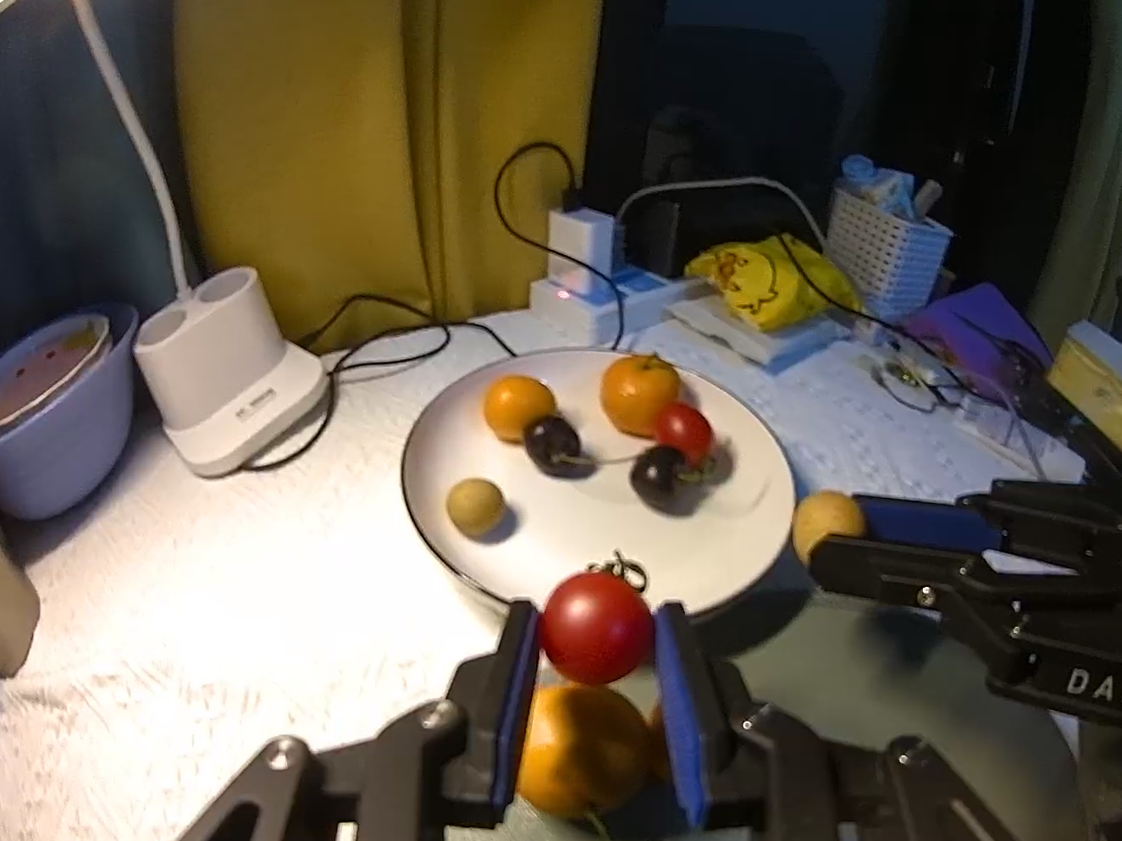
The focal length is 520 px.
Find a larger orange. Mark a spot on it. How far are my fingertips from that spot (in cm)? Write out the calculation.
Where the fingertips would meet: pixel (591, 625), depth ~ 13.1 cm
Larger orange: pixel (641, 387), depth ~ 25.5 cm
Ahead = object depth - fingertip depth = 25.5 - 13.1 = 12.4 cm
Right of the fingertips ~ 2.5 cm
Down from the fingertips ~ -8.6 cm
Total distance = sqrt(ahead**2 + right**2 + down**2) = sqrt(12.4**2 + 2.5**2 + (-8.6)**2) = 15.3 cm
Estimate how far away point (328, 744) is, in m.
0.15
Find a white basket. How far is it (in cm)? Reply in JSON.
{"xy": [891, 257], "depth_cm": 37.8}
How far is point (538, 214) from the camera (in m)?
0.33
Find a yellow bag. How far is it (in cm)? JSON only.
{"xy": [759, 280], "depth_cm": 33.9}
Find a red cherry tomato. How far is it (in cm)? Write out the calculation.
Location: (594, 621)
Edges: (565, 581), (625, 675)
Size in the image = sqrt((625 - 565)**2 + (675 - 581)**2) = 112 px
Real size ~ 2.6 cm
Depth = focal length * real size / size in the image = 520 * 2.6 / 112 = 12.1 cm
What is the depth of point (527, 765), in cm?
12.2
